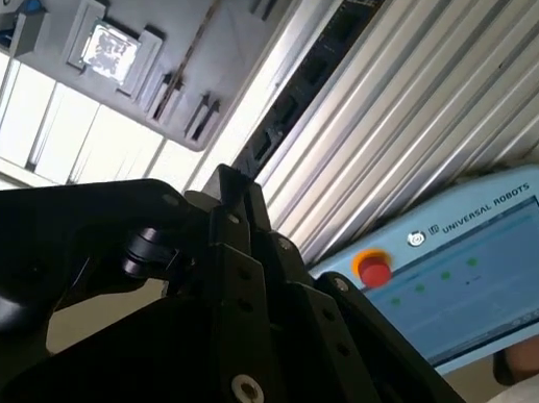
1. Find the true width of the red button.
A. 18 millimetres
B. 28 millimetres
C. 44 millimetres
B.
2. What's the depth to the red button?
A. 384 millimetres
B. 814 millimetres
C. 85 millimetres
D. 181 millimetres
A.
